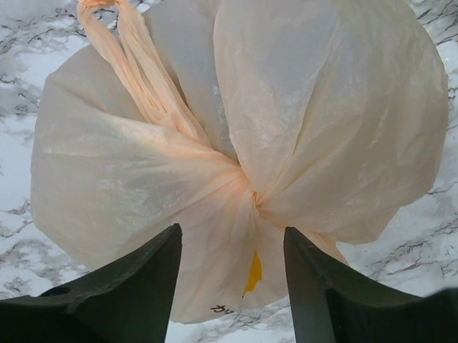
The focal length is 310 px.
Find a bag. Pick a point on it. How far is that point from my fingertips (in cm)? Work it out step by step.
Where the fingertips would meet: at (232, 234), depth: about 14.9 cm
Bag: at (310, 129), depth: about 14.8 cm
Ahead = object depth - fingertip depth = 14.8 - 14.9 = -0.1 cm
Right of the fingertips: about 3.7 cm
Down from the fingertips: about -5.0 cm
Total distance = sqrt(ahead^2 + right^2 + down^2) = sqrt((-0.1)^2 + 3.7^2 + (-5.0)^2) = 6.2 cm
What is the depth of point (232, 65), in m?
0.158
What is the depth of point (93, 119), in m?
0.175
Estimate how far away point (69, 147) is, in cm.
17.7
